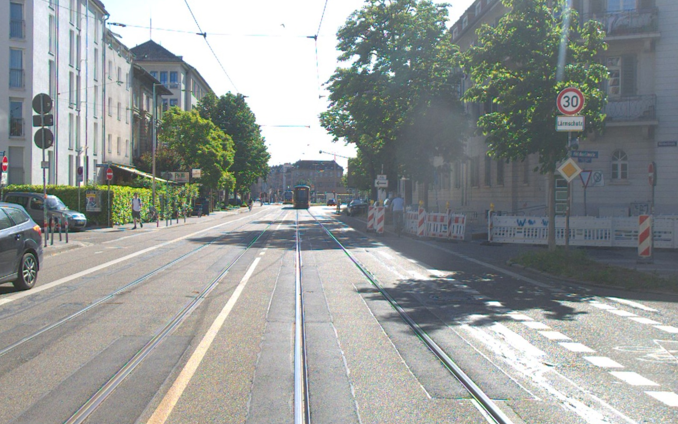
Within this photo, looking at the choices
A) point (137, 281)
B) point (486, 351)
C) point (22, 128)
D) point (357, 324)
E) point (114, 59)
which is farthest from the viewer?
point (114, 59)

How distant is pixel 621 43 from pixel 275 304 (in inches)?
989

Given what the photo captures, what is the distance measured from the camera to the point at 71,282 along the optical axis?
46.6 feet

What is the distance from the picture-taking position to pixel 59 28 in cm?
4771

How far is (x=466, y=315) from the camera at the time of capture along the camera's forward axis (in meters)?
10.2

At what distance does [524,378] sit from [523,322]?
3.26 m

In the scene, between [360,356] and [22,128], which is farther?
[22,128]

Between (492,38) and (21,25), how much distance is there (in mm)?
32589

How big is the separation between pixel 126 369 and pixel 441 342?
339cm

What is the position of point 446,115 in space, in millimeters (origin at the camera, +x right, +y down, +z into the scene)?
(5270, -4488, 36994)

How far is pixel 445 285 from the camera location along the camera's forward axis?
44.7 feet

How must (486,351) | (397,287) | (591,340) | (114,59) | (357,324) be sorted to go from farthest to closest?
(114,59) → (397,287) → (357,324) → (591,340) → (486,351)

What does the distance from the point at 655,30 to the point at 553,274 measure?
18.0 m

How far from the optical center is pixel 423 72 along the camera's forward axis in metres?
37.0

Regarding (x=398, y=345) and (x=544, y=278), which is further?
(x=544, y=278)

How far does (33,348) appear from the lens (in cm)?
788

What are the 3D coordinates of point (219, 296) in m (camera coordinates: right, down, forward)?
(-1.91, 1.28, 11.98)

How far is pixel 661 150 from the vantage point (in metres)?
30.6

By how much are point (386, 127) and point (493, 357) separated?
3473cm

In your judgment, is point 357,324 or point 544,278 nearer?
point 357,324

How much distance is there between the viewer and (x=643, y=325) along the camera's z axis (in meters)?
9.63

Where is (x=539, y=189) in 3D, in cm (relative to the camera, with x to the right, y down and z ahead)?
(897, -97, 3400)

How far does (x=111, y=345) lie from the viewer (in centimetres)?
801
